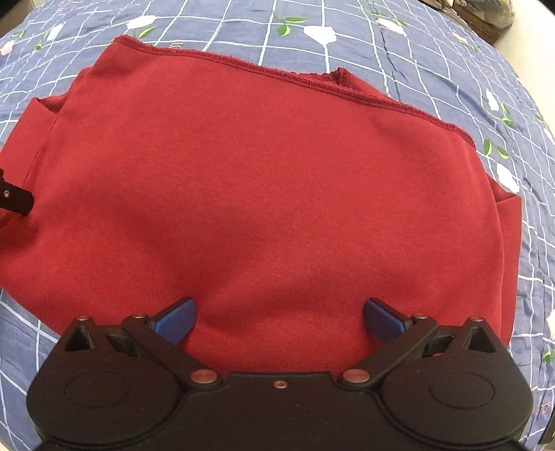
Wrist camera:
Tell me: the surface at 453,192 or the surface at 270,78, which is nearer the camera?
The surface at 453,192.
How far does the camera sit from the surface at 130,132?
16.2 cm.
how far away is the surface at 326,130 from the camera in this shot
18.4 cm.
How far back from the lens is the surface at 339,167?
17.5 cm.
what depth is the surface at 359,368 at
6.0 cm.
